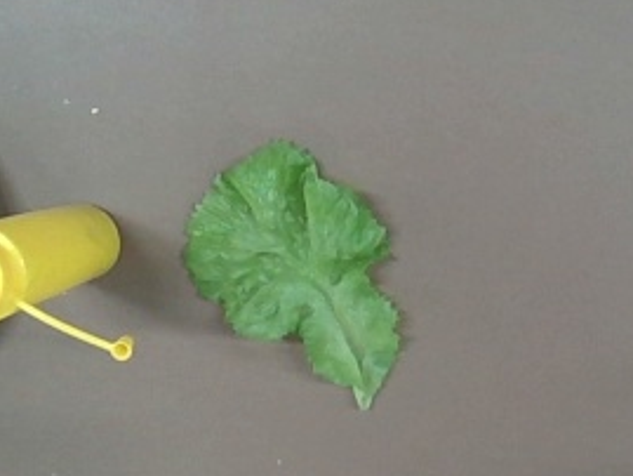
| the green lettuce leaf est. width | 14.0 cm |
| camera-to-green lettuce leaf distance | 55.5 cm |
